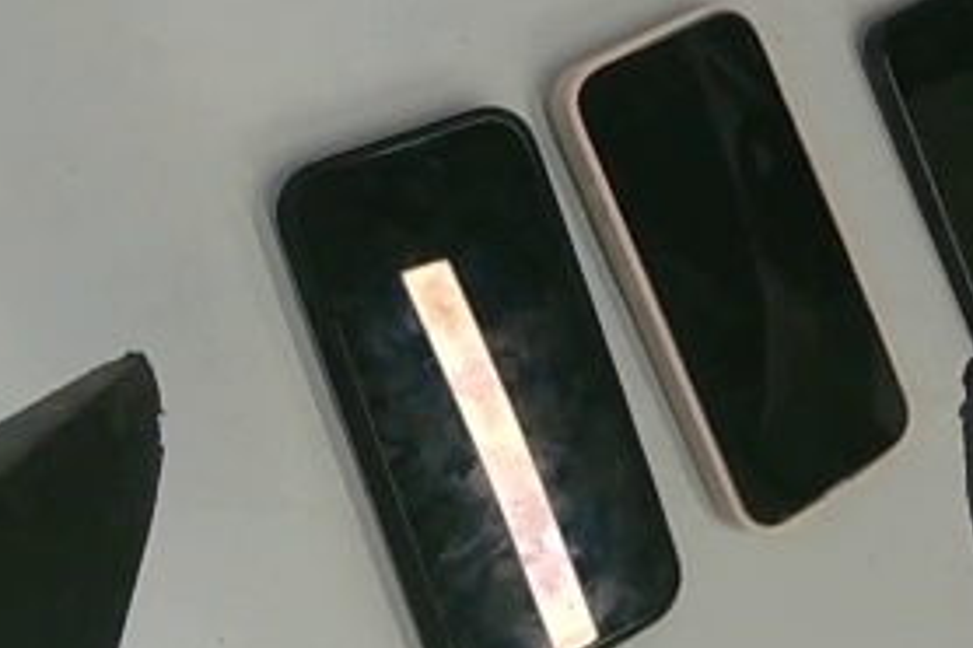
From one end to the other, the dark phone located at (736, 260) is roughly 145 mm.
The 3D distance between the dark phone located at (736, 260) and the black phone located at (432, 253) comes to 97 mm.
